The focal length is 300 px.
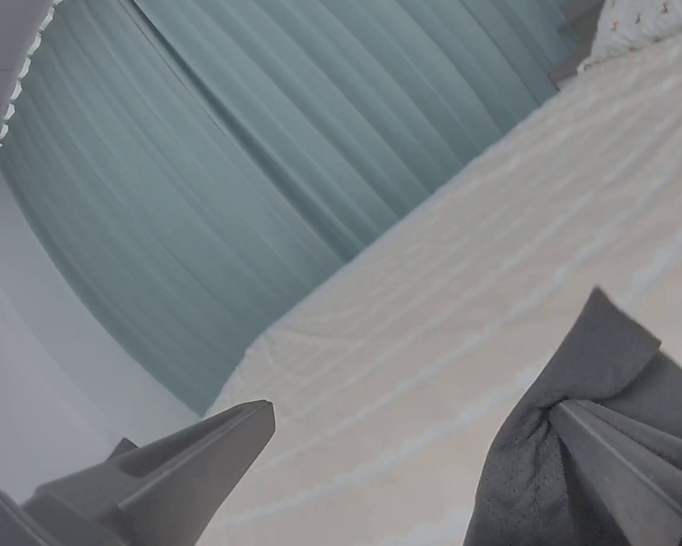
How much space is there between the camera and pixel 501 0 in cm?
87.8

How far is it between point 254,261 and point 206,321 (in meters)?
0.55

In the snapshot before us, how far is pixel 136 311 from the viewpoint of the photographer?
178.9cm

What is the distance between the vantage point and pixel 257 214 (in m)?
1.41

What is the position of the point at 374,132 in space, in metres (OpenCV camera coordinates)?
(0.128, -0.585, 1.176)

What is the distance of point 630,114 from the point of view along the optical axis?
0.970 feet

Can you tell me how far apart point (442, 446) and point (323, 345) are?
407 millimetres

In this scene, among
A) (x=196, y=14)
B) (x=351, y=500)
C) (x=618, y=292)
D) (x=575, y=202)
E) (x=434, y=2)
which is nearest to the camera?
(x=618, y=292)

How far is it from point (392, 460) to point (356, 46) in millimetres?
1356

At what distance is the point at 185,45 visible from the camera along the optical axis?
1131mm

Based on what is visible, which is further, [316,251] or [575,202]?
[316,251]

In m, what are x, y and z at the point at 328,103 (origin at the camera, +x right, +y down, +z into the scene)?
(-0.073, -0.699, 1.160)

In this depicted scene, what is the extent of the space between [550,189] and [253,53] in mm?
1320

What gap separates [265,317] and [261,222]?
0.52 meters

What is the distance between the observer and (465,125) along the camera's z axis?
110.7 centimetres

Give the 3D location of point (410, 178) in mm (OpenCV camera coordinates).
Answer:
(290, -403, 1228)

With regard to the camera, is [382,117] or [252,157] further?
[252,157]

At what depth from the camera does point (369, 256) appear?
0.91 meters

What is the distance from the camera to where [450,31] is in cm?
96.5

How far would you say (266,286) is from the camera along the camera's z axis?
1.56 meters

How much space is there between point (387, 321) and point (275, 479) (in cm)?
27.0

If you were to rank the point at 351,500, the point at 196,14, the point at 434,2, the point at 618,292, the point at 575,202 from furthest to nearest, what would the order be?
the point at 196,14, the point at 434,2, the point at 575,202, the point at 351,500, the point at 618,292

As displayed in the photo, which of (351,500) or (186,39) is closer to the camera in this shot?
(351,500)
